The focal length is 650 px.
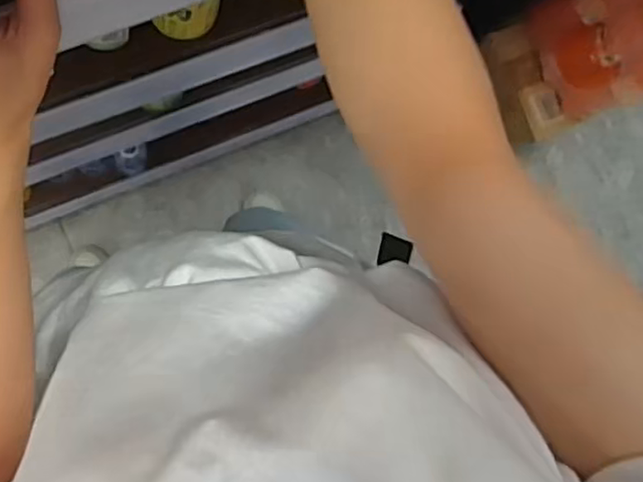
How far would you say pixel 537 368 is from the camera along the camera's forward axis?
0.27m

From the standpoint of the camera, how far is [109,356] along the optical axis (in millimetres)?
335

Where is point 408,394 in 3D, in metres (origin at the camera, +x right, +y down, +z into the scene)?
(0.028, 0.052, 0.243)

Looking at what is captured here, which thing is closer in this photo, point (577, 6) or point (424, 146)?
point (424, 146)

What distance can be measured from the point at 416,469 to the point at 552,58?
1.00 m

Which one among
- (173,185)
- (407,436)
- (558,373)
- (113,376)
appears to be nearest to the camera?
(407,436)

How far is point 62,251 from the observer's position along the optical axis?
137.3cm

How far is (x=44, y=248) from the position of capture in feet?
4.49

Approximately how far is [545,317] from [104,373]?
203 mm

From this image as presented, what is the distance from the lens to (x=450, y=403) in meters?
0.24

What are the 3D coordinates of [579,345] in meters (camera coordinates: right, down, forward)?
(0.089, 0.036, 0.259)

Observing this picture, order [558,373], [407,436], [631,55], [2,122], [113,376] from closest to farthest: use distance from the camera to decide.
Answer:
[407,436] → [558,373] → [2,122] → [113,376] → [631,55]

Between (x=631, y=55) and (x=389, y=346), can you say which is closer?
(x=389, y=346)

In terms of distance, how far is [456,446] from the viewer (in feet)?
0.74

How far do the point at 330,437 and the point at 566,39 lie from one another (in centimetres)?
94.8

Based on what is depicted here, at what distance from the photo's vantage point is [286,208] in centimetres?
148.2

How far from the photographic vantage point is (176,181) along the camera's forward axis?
139.4 centimetres

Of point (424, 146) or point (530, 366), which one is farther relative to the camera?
point (424, 146)

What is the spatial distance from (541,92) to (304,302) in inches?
34.41

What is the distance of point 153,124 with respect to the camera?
38.72 inches

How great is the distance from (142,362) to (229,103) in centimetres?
69.7

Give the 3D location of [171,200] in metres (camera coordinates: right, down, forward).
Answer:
(-0.334, -0.091, 1.395)

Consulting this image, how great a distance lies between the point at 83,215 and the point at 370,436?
1.27m
